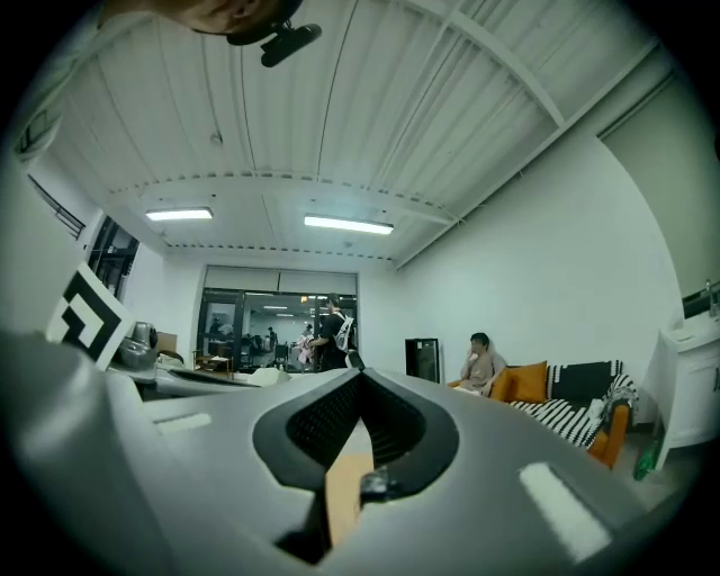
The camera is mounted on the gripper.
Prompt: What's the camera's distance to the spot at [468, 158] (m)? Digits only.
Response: 1.379

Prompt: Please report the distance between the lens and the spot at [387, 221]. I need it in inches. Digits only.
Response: 99.0

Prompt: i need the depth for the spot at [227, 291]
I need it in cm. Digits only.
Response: 306.6

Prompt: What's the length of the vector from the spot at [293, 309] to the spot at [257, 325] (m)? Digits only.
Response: 0.829

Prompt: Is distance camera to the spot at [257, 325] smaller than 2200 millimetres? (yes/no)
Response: No.

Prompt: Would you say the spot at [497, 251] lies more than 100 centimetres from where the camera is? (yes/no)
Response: Yes.

